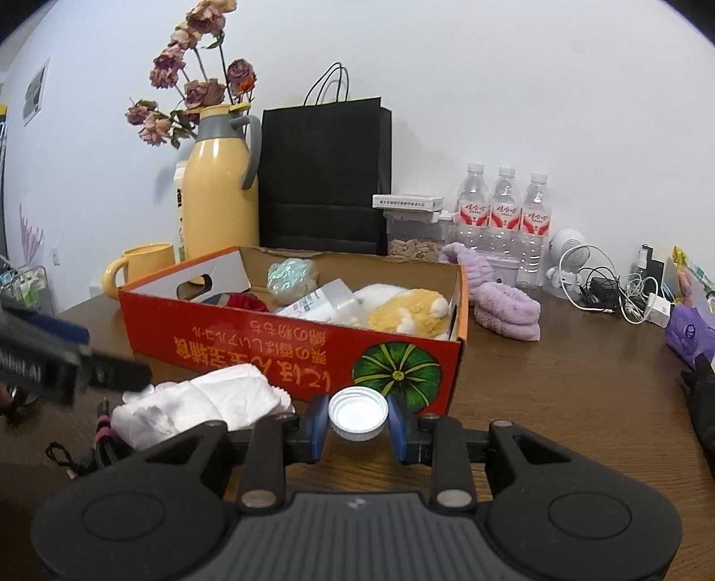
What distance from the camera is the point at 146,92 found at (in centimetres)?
70.5

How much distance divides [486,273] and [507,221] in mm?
184

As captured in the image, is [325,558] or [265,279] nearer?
[325,558]

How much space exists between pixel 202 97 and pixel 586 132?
2.514 ft

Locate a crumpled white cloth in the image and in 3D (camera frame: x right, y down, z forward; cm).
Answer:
(206, 405), at (-9.6, 5.2, 18.9)

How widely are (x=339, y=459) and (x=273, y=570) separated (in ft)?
0.552

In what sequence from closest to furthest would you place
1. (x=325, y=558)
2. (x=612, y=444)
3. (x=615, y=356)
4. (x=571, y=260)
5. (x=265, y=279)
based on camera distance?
(x=325, y=558)
(x=612, y=444)
(x=615, y=356)
(x=265, y=279)
(x=571, y=260)

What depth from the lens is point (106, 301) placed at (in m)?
0.462

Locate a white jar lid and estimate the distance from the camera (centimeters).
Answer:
(359, 414), 13.6 centimeters

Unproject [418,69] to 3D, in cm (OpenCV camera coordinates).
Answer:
(12.4, -52.7, 53.6)

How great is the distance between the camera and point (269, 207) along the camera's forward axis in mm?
624

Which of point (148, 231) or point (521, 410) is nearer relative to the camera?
point (521, 410)

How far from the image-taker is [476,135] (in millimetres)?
561

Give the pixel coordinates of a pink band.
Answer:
(102,431)

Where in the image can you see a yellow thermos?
(221,192)

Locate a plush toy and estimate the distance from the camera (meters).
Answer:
(409, 311), 0.300 meters

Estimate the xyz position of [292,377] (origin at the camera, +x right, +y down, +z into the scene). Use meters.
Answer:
(-0.050, 0.041, 0.246)

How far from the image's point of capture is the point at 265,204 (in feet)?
2.050

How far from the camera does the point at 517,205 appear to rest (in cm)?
55.6

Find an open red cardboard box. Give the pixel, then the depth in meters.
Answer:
[250,344], 0.245 meters

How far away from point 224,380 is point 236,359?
37 millimetres

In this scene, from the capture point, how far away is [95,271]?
1037mm

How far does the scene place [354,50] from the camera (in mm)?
549
